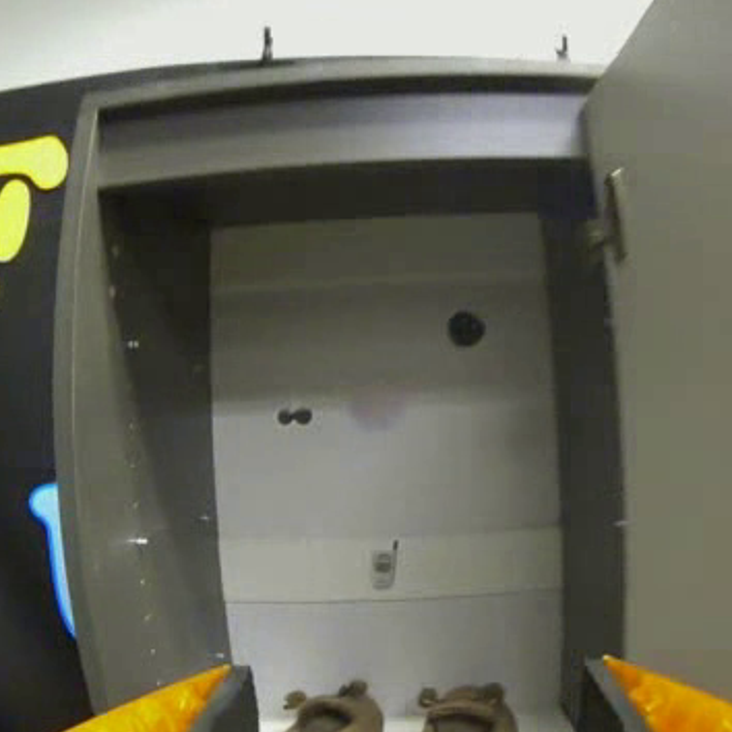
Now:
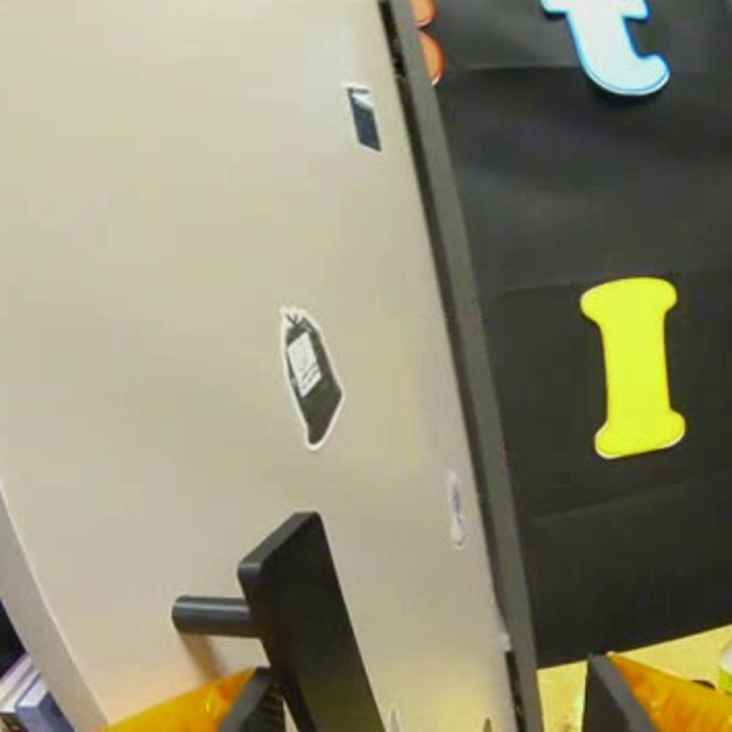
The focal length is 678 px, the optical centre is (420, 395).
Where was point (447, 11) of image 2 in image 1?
hidden
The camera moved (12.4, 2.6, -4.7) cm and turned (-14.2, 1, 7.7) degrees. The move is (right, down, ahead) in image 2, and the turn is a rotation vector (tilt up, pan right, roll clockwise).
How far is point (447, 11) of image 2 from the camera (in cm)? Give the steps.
Same point in image 1: hidden, so can't triangulate
Depth by eye ≈ 84.3 cm
